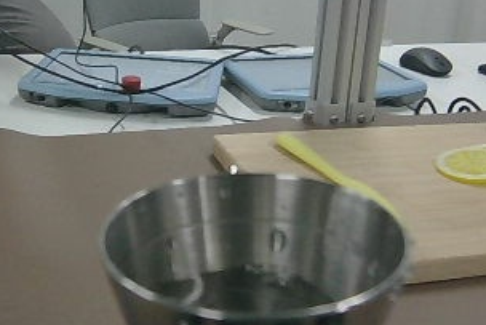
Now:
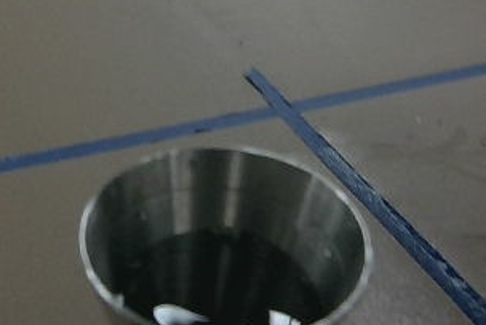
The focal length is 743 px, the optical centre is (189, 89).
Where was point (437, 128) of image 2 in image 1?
out of view
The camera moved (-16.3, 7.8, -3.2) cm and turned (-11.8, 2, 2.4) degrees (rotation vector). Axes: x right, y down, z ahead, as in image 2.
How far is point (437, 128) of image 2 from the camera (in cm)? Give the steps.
Same point in image 1: out of view, so can't triangulate
Depth ≈ 38.3 cm
